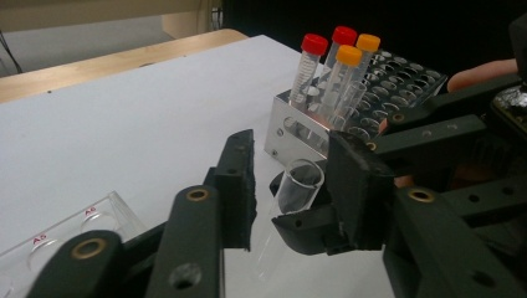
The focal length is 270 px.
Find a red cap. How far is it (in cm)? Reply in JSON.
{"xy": [315, 42], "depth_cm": 22.8}
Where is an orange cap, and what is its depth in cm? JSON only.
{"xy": [348, 54], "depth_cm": 23.4}
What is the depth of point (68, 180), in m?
0.247
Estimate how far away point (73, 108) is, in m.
0.320
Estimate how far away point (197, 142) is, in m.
0.309
